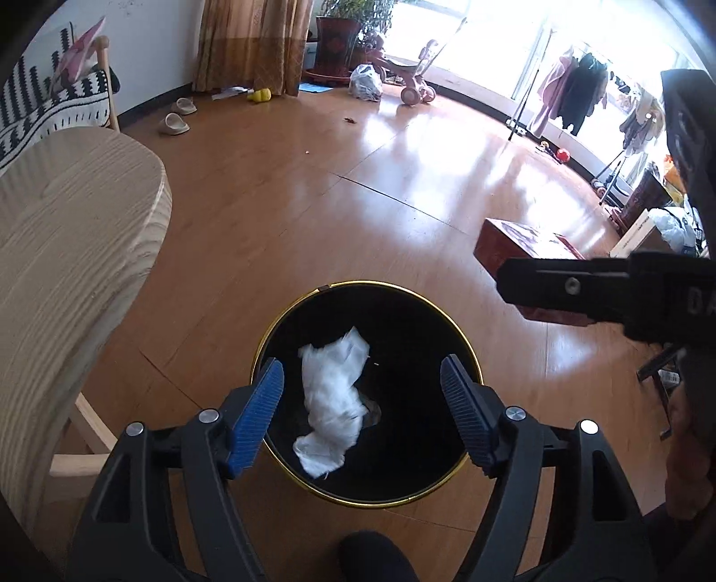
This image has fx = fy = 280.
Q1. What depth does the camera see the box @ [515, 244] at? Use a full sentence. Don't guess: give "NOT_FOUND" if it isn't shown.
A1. From the viewpoint of this photo, the box @ [515, 244] is 4.3 inches away.

